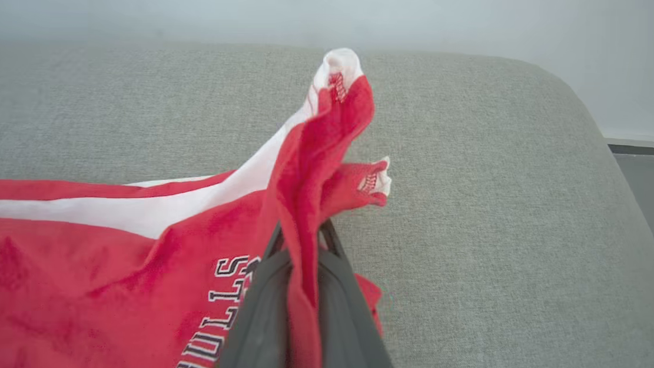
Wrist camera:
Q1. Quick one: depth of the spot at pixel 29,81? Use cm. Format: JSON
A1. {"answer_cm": 23.8}

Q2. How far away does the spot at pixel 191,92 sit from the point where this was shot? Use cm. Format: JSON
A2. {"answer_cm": 24.0}

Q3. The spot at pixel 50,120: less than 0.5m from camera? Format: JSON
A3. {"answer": true}

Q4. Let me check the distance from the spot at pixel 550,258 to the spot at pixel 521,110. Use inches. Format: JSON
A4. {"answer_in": 5.6}

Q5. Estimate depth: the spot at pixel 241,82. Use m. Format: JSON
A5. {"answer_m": 0.251}

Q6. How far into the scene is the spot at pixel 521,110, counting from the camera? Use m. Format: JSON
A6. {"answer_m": 0.274}

